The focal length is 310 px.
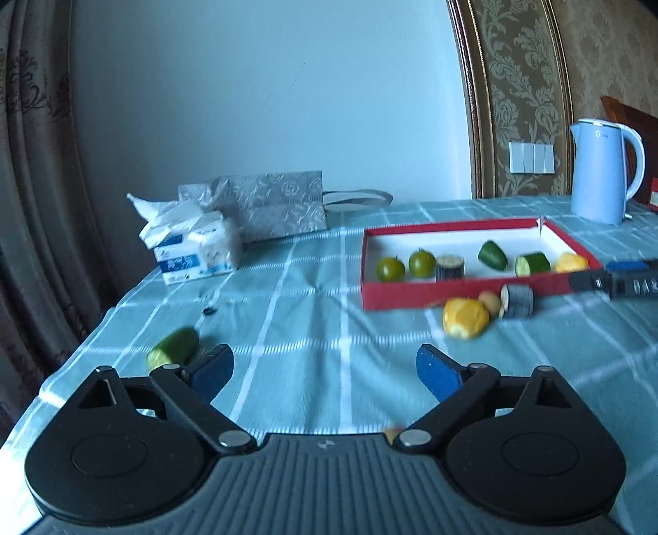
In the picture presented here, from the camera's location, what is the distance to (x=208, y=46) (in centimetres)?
66.6

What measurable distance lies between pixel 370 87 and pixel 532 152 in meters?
0.501

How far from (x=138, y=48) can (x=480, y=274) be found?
1111 mm

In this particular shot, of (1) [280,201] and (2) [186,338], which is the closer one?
(2) [186,338]

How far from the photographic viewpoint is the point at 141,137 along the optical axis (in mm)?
772

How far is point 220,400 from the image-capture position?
0.237 meters

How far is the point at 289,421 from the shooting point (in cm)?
21.0

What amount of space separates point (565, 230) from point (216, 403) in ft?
2.030

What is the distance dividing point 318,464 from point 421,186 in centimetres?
88.0

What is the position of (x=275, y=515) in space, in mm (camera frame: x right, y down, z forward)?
(-9, 40, 40)

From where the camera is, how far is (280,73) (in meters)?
0.713

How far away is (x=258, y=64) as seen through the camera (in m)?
0.699

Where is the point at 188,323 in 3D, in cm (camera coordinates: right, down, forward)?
(-17.1, 6.0, 35.2)

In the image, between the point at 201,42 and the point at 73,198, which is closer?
the point at 201,42

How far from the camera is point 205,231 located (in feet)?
1.486

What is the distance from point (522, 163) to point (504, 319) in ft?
2.226

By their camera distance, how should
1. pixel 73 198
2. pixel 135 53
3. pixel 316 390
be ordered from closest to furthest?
pixel 316 390, pixel 135 53, pixel 73 198

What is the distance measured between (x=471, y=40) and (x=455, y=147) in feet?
1.082

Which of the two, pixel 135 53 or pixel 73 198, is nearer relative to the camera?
pixel 135 53

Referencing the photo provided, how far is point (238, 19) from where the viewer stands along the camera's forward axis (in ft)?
2.069

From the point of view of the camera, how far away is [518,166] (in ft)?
2.338

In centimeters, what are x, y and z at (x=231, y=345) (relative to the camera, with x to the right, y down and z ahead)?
(-10.0, 7.4, 30.7)

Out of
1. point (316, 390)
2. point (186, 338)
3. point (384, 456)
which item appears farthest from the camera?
point (186, 338)
